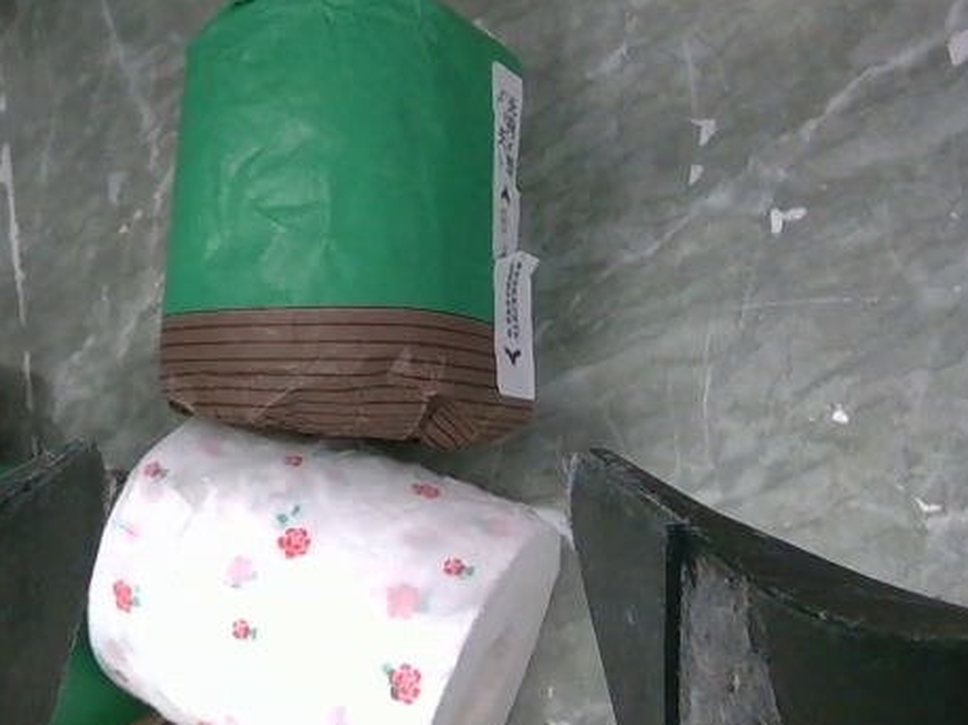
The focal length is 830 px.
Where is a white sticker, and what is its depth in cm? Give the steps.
Pixel: (514, 356)
Edge pixels: (515, 252), (515, 396)
Size in the image = 396 - 252 = 144 px
Physical size ≈ 4.5 cm
Distance from the camera = focal length * physical size / size in the image = 830 * 4.5 / 144 = 25.9 cm
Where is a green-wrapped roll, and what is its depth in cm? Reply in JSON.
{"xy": [349, 273], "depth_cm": 23.0}
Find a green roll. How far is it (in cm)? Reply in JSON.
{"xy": [96, 711], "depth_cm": 27.3}
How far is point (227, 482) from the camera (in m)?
0.247
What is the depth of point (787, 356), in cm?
27.2
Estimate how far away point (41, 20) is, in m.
0.435
